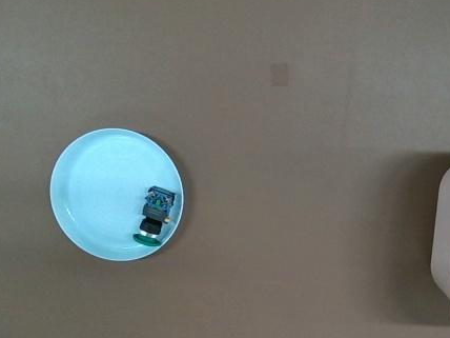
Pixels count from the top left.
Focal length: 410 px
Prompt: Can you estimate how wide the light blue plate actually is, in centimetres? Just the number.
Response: 18.3

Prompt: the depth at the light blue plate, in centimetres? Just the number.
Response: 57.0

